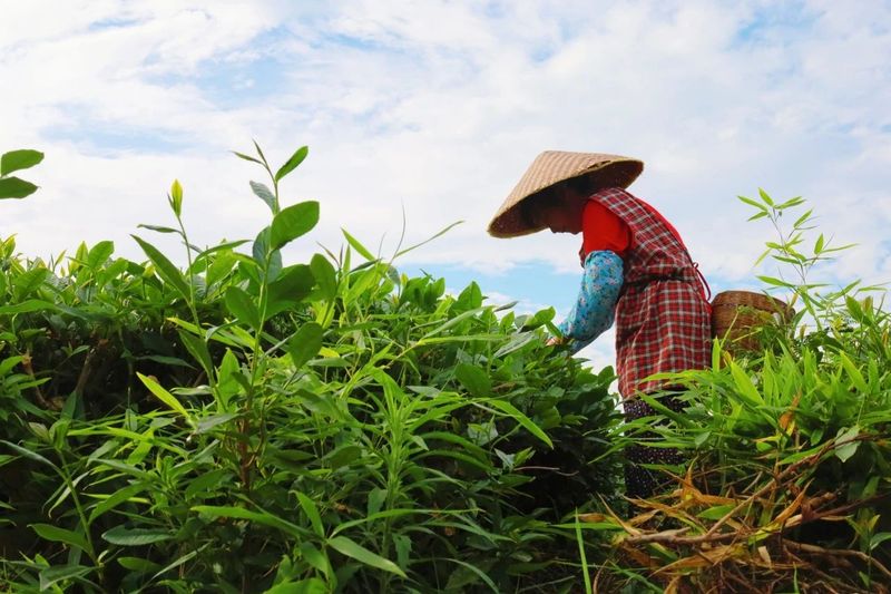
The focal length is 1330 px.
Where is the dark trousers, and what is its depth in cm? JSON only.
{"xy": [645, 454], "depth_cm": 286.3}
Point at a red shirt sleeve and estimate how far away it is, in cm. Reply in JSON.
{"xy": [604, 231], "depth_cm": 371.1}
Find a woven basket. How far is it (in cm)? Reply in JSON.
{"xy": [745, 317], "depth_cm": 335.8}
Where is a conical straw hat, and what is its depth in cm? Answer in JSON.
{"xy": [557, 174], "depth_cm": 388.0}
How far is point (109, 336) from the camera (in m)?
2.409
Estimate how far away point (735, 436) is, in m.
2.272
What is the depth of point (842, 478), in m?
2.217
